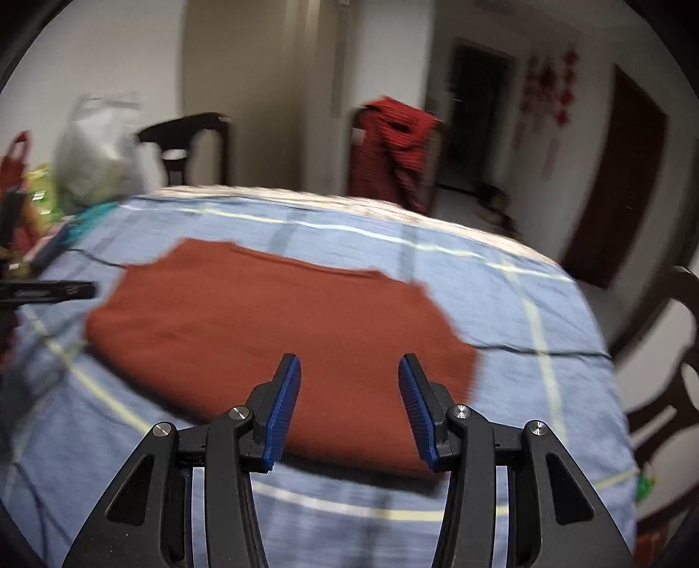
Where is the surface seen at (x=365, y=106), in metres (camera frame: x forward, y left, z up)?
(0.861, -0.074, 0.722)

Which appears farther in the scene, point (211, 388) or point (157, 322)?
point (157, 322)

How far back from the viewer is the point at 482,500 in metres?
0.04

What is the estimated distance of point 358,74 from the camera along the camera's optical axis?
4.191 feet

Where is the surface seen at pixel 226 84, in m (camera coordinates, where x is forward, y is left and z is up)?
(0.743, 0.473, 0.823)

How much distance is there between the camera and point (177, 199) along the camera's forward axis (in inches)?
16.93

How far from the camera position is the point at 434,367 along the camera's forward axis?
207 mm

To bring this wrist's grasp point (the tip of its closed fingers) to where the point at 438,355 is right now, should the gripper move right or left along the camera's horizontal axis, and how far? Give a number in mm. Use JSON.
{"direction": "right", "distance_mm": 78}

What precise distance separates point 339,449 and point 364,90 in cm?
183.7

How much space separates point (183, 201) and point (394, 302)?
43.3 cm

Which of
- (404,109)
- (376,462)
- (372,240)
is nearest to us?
(376,462)

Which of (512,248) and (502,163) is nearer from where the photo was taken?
(512,248)

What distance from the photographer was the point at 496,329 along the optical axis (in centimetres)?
25.9

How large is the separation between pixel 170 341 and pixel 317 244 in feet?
0.69

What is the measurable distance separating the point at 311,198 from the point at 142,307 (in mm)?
357

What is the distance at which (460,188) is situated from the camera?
10.142 feet

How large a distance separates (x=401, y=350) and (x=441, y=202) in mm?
2785

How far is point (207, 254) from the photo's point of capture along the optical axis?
0.30 meters

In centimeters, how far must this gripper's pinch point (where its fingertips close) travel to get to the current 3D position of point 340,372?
7.8

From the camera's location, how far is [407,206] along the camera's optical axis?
3.391 feet

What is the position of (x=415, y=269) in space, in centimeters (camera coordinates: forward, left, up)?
(32.6, -8.5, 3.0)

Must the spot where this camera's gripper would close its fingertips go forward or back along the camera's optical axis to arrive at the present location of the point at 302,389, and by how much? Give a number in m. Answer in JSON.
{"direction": "forward", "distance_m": 0.059}

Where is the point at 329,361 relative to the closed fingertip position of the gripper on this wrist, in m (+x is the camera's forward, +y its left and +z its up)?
(0.080, 0.015, -0.018)

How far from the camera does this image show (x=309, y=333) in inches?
9.20

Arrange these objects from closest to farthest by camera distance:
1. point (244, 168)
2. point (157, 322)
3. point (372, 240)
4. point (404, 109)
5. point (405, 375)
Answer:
point (405, 375)
point (157, 322)
point (372, 240)
point (404, 109)
point (244, 168)

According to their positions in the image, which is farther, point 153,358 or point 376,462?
point 153,358

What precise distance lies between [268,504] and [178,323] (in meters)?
0.18
